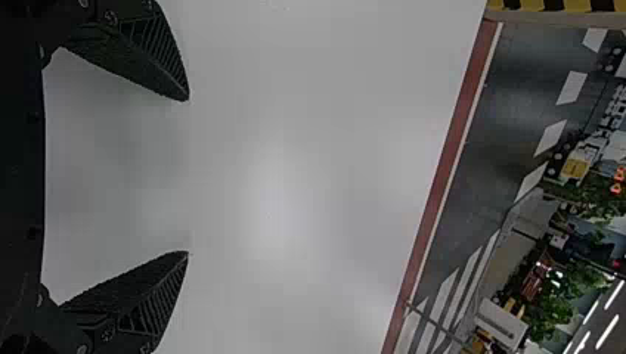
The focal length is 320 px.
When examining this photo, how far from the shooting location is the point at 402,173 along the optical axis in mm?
422

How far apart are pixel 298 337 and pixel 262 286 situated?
134mm

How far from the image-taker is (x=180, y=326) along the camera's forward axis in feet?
0.826

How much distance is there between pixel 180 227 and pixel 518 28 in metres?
3.492

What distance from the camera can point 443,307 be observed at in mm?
4850

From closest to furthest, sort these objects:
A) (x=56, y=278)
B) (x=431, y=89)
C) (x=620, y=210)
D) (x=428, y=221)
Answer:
(x=56, y=278) < (x=431, y=89) < (x=428, y=221) < (x=620, y=210)

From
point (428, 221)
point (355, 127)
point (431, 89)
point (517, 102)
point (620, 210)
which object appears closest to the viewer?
point (355, 127)

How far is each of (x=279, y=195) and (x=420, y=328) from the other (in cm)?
483.1

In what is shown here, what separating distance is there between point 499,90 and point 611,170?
7.782 m

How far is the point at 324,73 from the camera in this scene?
0.845 feet

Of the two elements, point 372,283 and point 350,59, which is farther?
point 372,283

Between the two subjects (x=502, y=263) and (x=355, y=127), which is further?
(x=502, y=263)

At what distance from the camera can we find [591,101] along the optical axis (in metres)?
7.565

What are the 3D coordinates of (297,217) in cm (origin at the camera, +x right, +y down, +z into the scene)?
(-1.5, 4.0, 30.5)

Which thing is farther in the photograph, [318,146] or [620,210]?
[620,210]

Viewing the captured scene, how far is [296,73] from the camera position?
0.780 feet

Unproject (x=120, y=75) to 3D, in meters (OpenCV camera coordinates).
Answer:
(-0.096, -0.050, 0.158)

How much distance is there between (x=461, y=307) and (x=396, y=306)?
336.7 centimetres

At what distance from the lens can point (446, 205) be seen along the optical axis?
124.68 inches

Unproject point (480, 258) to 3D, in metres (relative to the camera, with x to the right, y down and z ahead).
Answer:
(2.870, 1.429, 5.449)

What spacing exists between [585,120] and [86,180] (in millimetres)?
10699

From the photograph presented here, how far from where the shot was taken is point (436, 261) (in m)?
3.639

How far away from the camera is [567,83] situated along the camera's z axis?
5202mm
